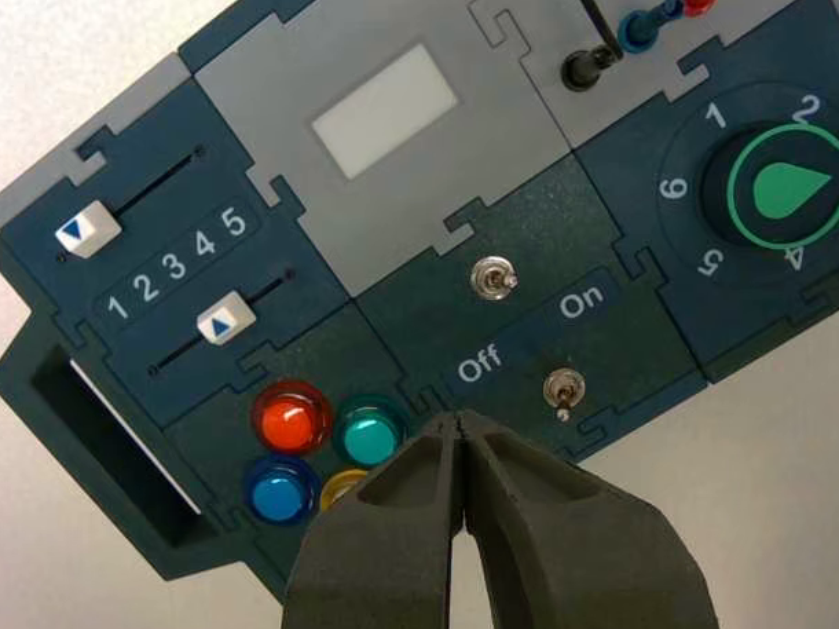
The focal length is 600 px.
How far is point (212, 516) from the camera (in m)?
0.251
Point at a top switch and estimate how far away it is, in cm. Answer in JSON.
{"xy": [91, 230], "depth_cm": 20.4}
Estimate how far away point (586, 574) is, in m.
0.071
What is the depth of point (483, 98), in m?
0.210
